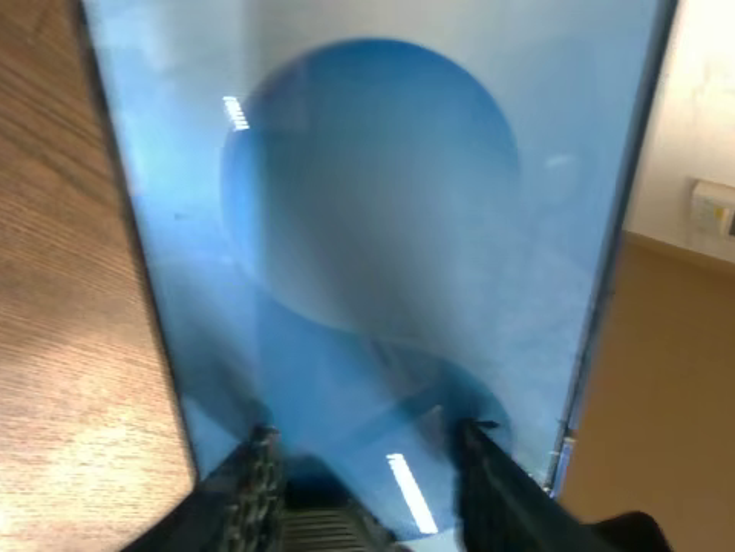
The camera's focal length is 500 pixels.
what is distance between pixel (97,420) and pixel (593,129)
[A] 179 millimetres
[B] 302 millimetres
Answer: [B]
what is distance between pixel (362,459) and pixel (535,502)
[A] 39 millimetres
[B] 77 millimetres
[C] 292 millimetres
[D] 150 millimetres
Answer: [A]
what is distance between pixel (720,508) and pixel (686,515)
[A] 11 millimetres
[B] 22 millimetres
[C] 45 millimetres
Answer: [C]
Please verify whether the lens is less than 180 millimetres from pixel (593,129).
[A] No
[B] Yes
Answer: [B]
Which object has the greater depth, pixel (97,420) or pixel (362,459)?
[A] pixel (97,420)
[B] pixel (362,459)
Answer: [A]
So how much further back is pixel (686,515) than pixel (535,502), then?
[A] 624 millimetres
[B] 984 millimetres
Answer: [A]
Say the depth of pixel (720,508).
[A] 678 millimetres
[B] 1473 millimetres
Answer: [A]
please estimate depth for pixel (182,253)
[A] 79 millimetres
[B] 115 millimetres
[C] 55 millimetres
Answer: [A]
